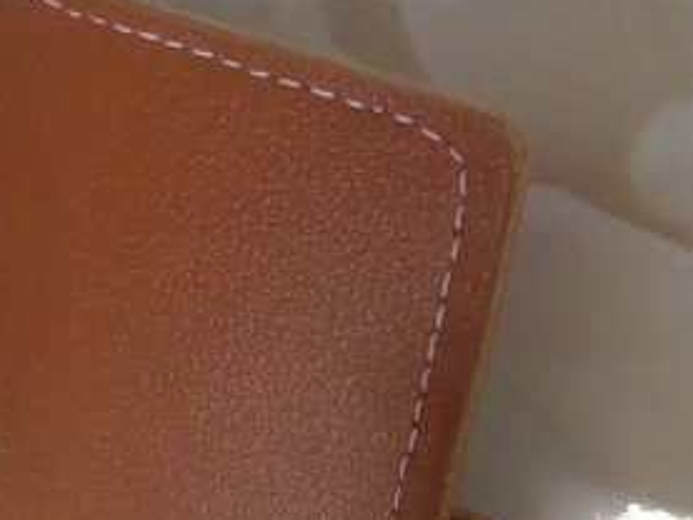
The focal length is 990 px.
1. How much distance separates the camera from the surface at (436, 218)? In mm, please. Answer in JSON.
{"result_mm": 86}
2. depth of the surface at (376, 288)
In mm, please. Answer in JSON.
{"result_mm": 90}
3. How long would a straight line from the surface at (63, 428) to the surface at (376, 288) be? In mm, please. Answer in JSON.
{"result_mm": 44}
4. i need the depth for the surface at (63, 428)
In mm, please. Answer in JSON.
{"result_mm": 114}
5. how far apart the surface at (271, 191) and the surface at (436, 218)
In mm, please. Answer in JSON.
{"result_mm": 17}
